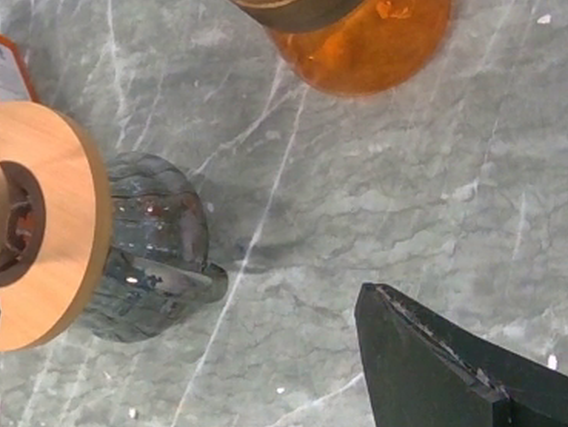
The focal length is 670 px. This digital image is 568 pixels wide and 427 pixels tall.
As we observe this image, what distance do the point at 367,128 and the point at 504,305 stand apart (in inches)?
4.23

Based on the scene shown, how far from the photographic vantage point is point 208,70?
393mm

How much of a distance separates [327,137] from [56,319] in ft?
0.55

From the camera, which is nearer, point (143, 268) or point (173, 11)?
point (143, 268)

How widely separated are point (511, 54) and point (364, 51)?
72 mm

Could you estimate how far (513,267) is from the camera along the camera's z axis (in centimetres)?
31.3

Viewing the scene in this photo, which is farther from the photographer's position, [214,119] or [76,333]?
[76,333]

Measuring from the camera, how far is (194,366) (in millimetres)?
375

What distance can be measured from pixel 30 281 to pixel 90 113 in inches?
6.62

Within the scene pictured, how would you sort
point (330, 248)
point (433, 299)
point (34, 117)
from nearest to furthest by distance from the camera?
point (34, 117)
point (433, 299)
point (330, 248)

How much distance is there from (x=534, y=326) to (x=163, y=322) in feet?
0.60

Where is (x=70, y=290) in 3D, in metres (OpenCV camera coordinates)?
(-0.093, 0.034, 0.282)

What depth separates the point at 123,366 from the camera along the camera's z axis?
397 millimetres

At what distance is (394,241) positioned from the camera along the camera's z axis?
1.104ft

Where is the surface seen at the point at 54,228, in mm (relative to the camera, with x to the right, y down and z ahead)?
(-103, 7, 291)

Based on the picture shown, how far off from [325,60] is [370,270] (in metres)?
0.10

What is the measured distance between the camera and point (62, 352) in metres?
0.42

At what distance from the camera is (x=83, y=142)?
11.55 inches

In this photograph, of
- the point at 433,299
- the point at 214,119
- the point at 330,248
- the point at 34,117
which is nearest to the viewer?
the point at 34,117

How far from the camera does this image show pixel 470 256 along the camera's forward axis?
321 mm

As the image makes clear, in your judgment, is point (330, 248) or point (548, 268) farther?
point (330, 248)

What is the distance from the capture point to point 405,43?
313 mm

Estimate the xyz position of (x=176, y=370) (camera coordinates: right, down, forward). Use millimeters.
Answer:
(-63, 90, 381)
